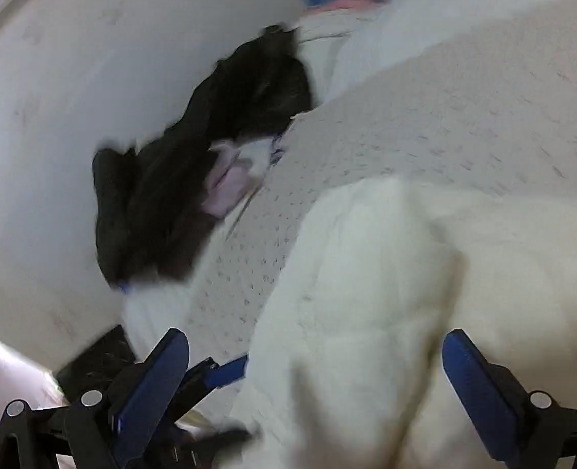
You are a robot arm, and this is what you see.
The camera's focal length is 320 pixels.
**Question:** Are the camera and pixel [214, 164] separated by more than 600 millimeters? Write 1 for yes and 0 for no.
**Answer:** 1

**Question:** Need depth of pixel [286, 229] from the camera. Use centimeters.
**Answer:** 56.1 centimeters

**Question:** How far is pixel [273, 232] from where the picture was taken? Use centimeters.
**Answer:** 58.7 centimeters

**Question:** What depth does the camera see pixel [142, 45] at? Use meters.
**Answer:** 0.955 meters

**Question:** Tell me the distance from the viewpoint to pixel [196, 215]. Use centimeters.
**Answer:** 72.6 centimeters

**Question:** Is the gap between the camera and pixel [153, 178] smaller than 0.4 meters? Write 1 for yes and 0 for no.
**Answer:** 0

